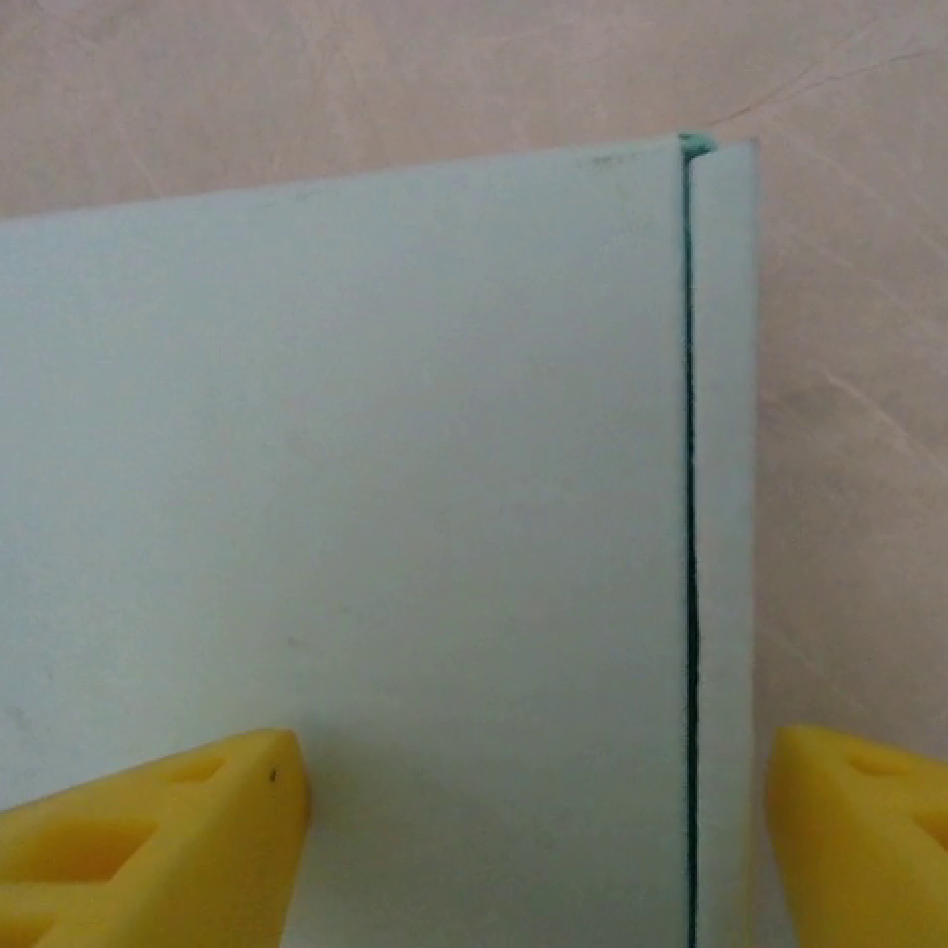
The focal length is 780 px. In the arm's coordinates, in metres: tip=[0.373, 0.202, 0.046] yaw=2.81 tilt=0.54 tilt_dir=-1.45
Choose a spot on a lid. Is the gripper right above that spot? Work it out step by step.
Lid: pixel (295, 494)
Where the gripper would land: (534, 769)
Gap right in the image ~ -0.025 m
Gap up in the image ~ 0.034 m
Image right, in the arm's axes = (cos(yaw), sin(yaw)) = (cos(2.81), sin(2.81)) = (-0.946, 0.326)
Image up, in the arm's axes = (-sin(yaw), cos(yaw)) = (-0.326, -0.946)
Move = gap right * image right + gap up * image up = -0.025 * (-0.946, 0.326) + 0.034 * (-0.326, -0.946) = (0.013, -0.040) m
New position = tip + move = (0.373, 0.202) + (0.013, -0.040) = (0.386, 0.162) m
Distance to move = sqrt(0.013**2 + (-0.040)**2) = 0.042 m
Lined up (within 0.02 m)? 0.042 >= 0.02, so no
